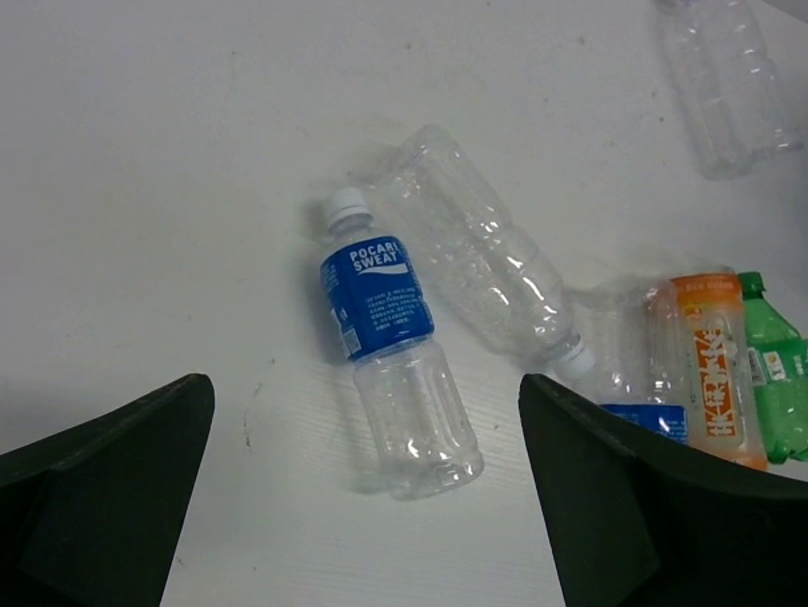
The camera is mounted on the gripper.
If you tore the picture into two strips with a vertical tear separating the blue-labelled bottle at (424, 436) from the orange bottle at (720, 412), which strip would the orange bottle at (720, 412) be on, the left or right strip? right
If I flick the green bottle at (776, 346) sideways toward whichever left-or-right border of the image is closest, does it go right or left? right
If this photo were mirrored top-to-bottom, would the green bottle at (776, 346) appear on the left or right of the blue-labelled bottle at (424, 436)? right
